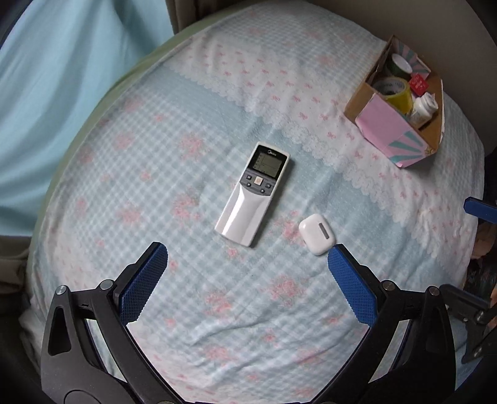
Query: To drag the yellow tape roll away from the white Midea air-conditioner remote, should I pull it leftward in the picture? Format: JSON
Result: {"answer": "no"}
Query: From the camera, which is not to the right of the other, the yellow tape roll or the white Midea air-conditioner remote? Format: JSON
Result: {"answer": "the white Midea air-conditioner remote"}
